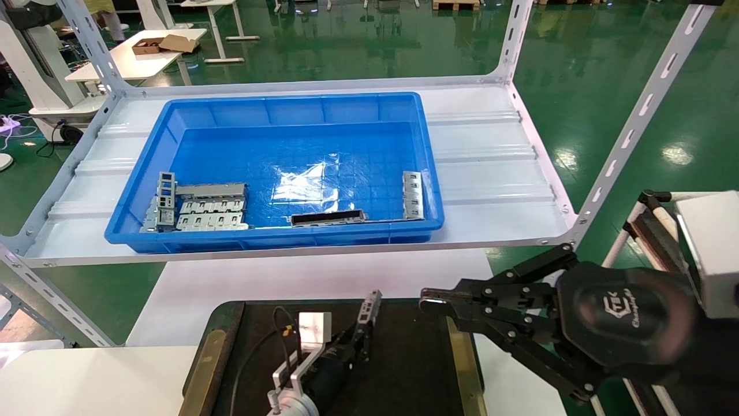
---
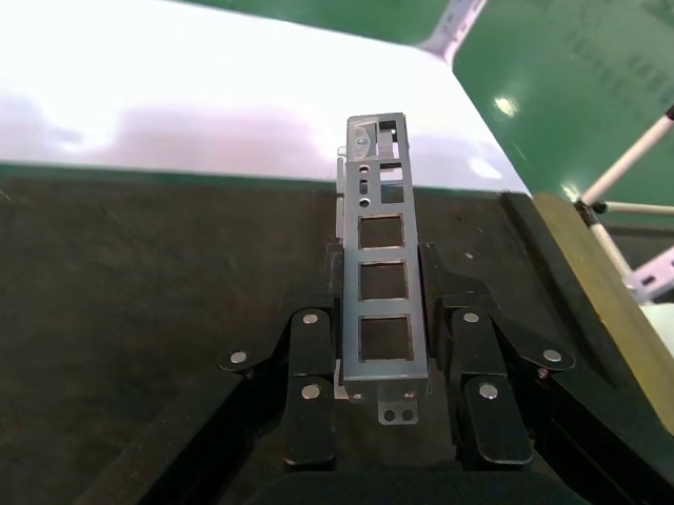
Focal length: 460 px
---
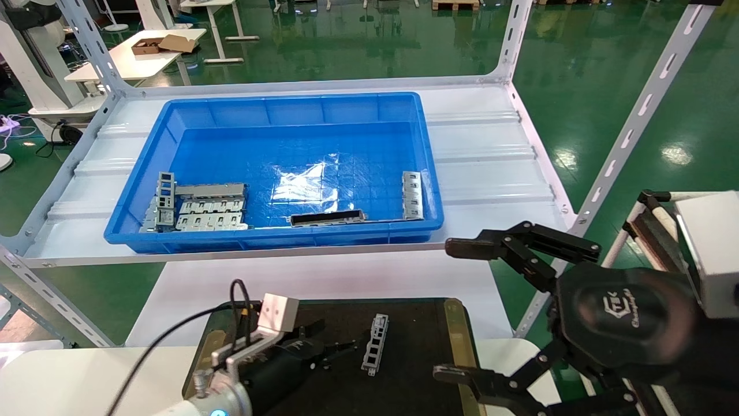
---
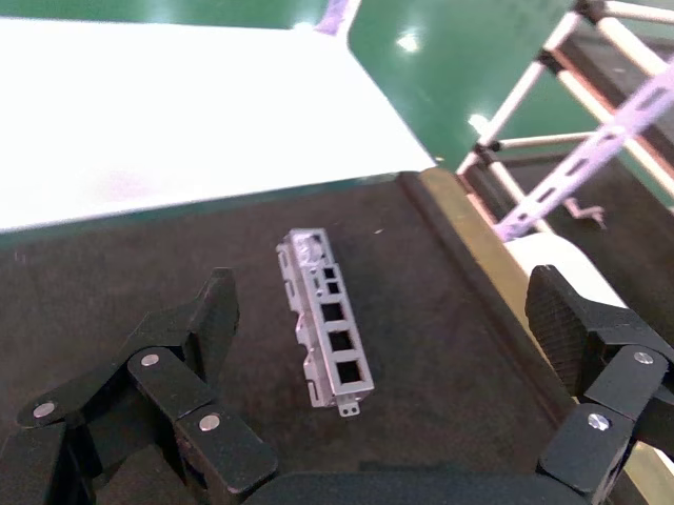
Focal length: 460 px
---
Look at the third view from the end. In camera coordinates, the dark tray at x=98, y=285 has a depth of 8.2in.
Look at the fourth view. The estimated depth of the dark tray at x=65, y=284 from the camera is 11.0in.
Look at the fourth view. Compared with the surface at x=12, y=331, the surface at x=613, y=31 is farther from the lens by 23.4in.
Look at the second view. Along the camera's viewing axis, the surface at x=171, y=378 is 7.6in out.
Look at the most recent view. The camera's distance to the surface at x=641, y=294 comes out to 43.2in.
